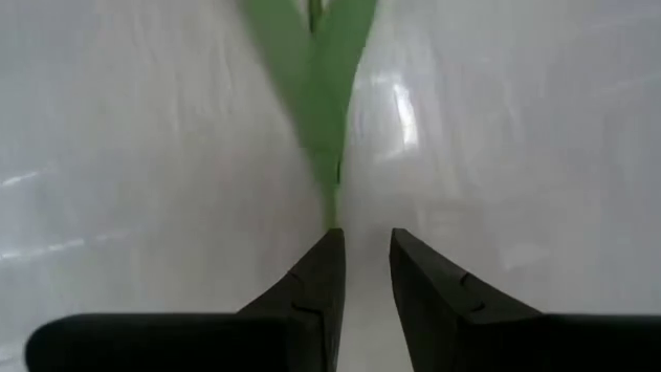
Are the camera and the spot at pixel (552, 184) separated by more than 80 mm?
yes
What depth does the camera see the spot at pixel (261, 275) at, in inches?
4.7 in
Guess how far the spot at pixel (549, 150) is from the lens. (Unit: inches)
4.6 in
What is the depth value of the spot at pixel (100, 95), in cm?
11.8 cm
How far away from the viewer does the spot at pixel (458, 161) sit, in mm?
118 mm
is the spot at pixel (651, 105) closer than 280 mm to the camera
yes
